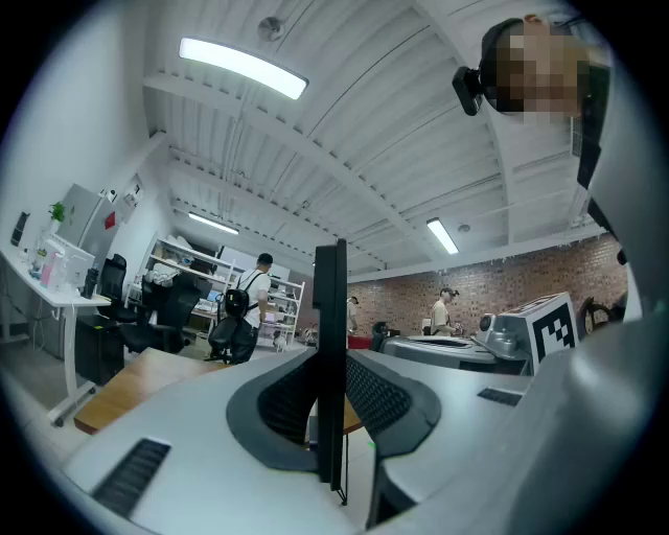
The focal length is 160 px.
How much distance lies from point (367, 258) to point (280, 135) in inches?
127.48

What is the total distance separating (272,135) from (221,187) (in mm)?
1460

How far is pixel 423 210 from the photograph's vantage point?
2224mm

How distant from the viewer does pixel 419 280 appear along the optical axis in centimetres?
326.9

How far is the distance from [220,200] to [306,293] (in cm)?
373.1

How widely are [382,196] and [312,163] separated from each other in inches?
42.48

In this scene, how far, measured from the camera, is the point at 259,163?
1.821 metres

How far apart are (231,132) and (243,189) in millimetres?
1026

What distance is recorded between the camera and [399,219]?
7.733 feet

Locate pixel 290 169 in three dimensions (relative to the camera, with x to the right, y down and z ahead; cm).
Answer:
(-60.5, -127.0, 191.2)

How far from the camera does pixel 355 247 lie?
367.1 cm

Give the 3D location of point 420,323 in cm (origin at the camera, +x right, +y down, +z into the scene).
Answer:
(180.0, 126.1, 295.8)

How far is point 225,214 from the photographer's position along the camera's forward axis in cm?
296.8

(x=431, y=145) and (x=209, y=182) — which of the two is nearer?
(x=431, y=145)

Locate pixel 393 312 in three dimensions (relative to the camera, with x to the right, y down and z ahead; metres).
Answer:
(1.374, 1.163, 3.480)

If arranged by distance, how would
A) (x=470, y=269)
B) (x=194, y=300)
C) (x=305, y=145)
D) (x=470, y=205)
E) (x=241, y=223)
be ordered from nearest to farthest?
1. (x=194, y=300)
2. (x=305, y=145)
3. (x=470, y=205)
4. (x=470, y=269)
5. (x=241, y=223)

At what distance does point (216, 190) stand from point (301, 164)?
1642 mm

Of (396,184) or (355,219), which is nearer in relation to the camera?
(396,184)

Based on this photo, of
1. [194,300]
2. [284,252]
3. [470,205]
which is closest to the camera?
[194,300]

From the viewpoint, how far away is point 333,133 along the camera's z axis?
4.571 ft

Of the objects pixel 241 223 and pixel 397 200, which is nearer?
pixel 397 200

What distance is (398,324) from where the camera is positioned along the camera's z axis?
3.297 meters

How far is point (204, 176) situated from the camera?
1.902 meters
